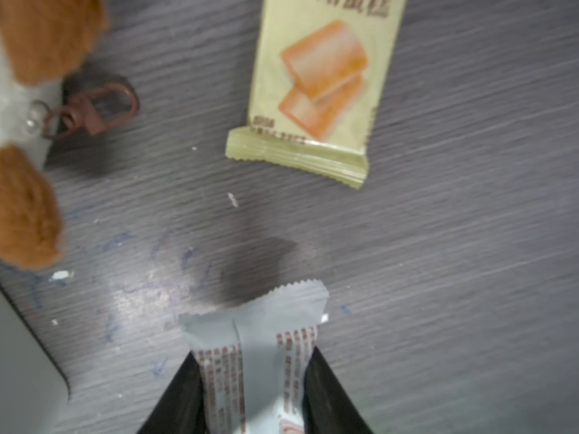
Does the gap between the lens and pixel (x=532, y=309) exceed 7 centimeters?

yes

